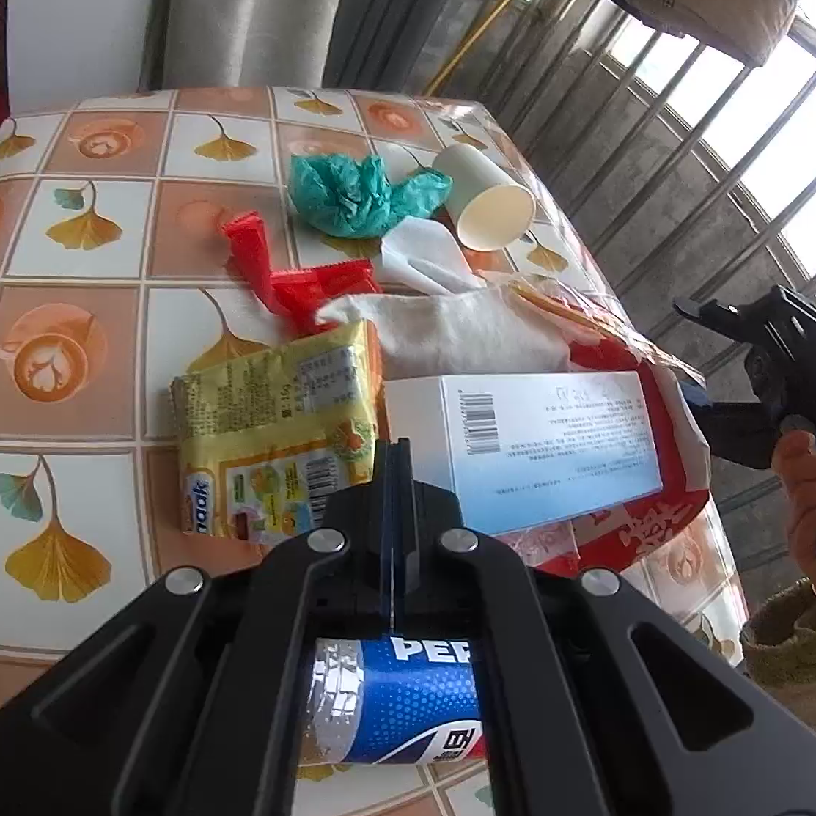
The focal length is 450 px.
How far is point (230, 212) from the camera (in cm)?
29.1
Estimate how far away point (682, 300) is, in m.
0.24
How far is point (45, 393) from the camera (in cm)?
17.4
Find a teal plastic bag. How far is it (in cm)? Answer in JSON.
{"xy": [339, 195], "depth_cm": 28.5}
